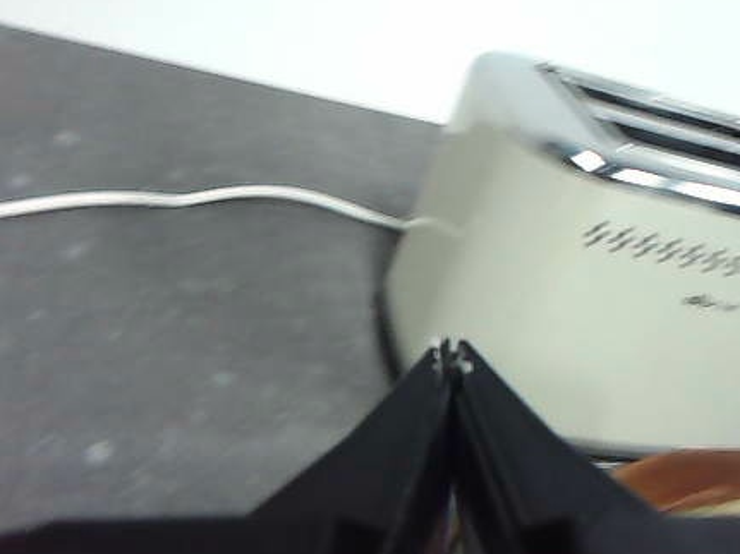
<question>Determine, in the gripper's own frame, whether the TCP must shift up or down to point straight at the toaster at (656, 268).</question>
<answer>down</answer>
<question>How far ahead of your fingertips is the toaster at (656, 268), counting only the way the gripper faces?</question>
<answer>approx. 223 millimeters</answer>
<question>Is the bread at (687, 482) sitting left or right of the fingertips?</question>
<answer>right</answer>
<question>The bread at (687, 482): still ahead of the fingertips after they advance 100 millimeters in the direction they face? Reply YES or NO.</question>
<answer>NO</answer>
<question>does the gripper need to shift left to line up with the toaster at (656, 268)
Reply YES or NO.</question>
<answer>NO</answer>
